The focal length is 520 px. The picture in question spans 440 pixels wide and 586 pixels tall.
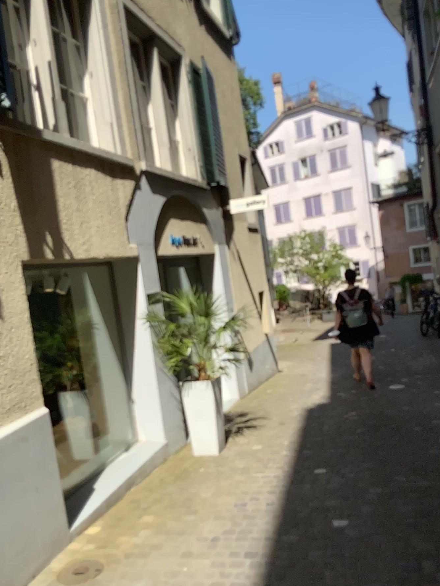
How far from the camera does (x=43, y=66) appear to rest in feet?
13.4

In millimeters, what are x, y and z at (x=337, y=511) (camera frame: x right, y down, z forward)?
(751, 1396, 3323)

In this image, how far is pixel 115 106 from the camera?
4828 millimetres

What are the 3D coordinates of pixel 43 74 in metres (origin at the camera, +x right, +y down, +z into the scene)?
(-1.37, -1.69, 4.07)

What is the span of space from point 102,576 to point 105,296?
8.54ft

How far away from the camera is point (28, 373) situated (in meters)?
3.14

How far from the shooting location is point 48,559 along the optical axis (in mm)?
3094

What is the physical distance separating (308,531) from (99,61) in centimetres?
415

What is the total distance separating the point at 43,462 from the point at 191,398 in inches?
70.7

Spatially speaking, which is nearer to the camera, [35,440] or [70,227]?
[35,440]

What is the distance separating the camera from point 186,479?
13.7 ft

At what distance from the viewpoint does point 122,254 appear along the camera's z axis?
450 centimetres

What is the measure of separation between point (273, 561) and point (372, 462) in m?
1.62

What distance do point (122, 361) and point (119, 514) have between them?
159cm

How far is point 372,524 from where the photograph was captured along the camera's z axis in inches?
122

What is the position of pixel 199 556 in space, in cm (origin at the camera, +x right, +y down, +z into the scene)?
(-12, 148, 293)

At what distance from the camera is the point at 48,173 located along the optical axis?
3623mm

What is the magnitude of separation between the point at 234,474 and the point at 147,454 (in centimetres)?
91

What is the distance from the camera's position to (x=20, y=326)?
3133 millimetres
